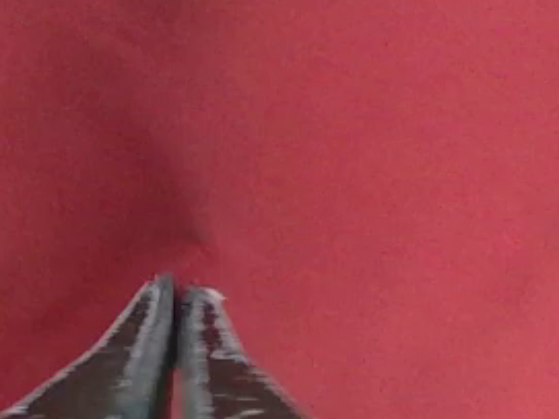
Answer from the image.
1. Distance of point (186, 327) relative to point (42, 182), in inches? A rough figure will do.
4 in
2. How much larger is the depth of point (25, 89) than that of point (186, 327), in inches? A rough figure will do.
3 in
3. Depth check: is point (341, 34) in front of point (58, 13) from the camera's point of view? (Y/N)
N
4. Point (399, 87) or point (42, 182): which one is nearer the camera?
point (42, 182)
